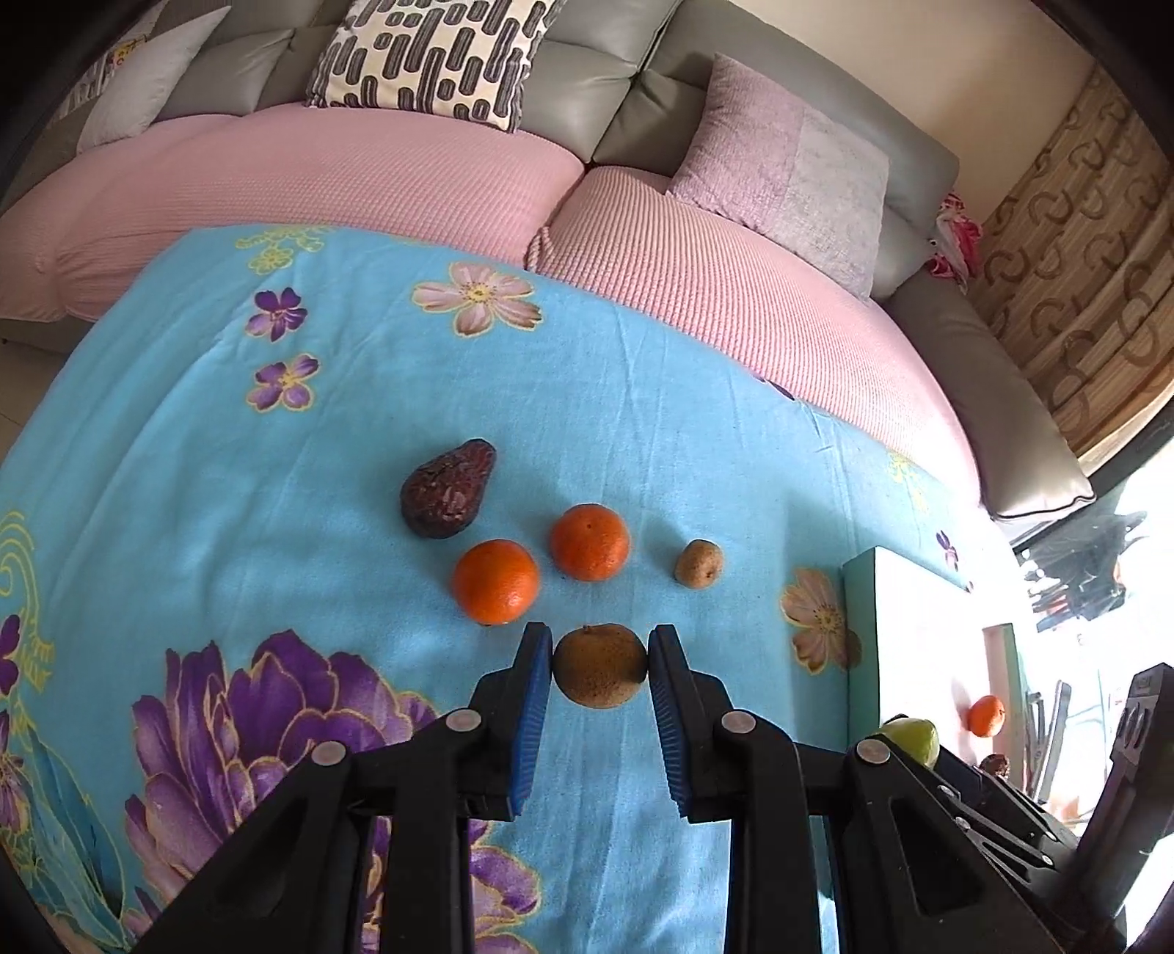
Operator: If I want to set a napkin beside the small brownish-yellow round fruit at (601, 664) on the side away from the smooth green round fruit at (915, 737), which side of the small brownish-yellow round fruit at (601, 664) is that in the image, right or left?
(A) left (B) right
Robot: A
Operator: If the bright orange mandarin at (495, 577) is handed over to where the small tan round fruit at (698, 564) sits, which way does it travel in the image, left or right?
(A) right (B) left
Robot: A
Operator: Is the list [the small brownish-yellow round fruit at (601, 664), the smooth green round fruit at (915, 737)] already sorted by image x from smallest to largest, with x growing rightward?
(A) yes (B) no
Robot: A
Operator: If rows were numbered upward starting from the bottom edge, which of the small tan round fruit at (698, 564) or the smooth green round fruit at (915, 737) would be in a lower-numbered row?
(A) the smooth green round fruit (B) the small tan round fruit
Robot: A
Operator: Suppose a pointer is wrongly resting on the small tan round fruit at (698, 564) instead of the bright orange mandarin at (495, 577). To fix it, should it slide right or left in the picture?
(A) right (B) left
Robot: B
